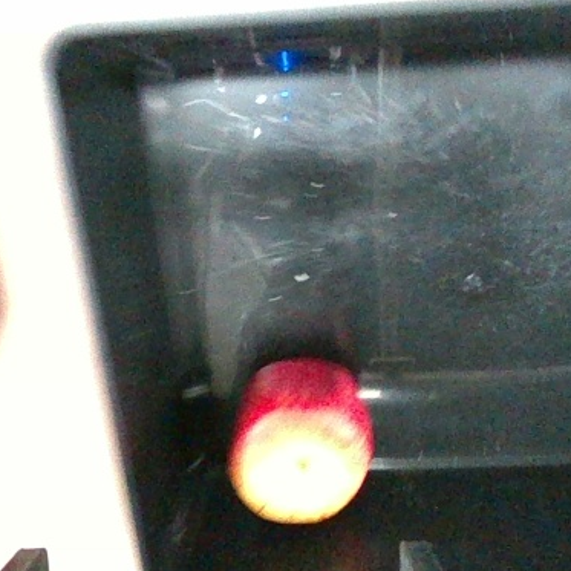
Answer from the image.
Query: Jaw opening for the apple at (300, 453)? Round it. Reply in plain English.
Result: About 6 cm across.
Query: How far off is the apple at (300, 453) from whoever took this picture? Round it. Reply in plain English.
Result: Approximately 27 cm.
